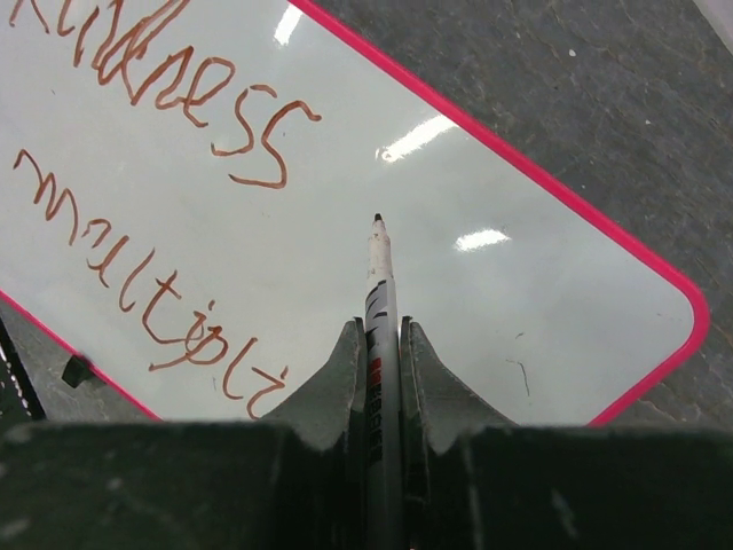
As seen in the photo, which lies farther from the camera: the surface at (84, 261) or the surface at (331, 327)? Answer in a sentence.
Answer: In this photo, of the surface at (84, 261) and the surface at (331, 327), the more distant one is the surface at (84, 261).
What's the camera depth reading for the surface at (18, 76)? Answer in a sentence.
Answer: In camera coordinates, the surface at (18, 76) has a depth of 30.1 cm.
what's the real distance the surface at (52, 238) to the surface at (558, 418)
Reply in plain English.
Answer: Straight-line distance, the surface at (52, 238) to the surface at (558, 418): 33.6 cm.
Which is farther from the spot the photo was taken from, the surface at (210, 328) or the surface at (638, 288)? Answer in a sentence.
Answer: Of the pair the surface at (210, 328) and the surface at (638, 288), the one farther out is the surface at (210, 328).
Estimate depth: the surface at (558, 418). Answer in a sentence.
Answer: Looking through the camera, the surface at (558, 418) is about 24.9 cm away.
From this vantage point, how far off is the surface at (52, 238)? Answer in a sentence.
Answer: The distance between the lens and the surface at (52, 238) is 34.0 cm.
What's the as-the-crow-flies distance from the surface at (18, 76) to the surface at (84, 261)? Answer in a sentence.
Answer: The distance of the surface at (18, 76) from the surface at (84, 261) is about 11.5 cm.
